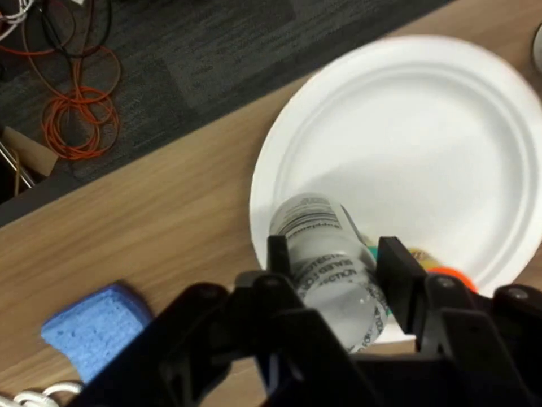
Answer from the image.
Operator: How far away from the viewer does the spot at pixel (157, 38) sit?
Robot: Approximately 49.4 in
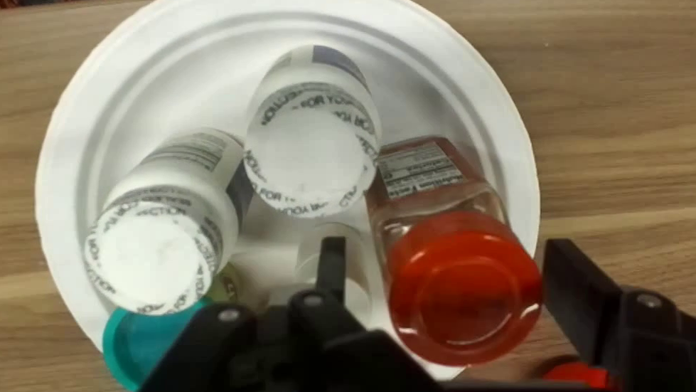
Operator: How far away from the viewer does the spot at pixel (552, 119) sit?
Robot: Approximately 9.4 in
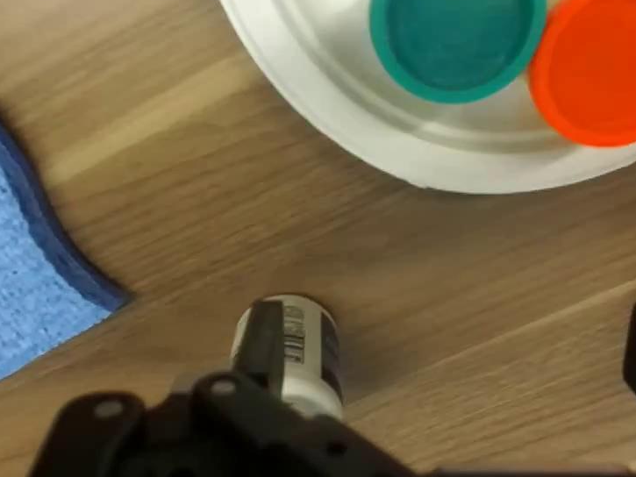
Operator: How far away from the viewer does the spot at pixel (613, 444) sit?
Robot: Approximately 12.7 in
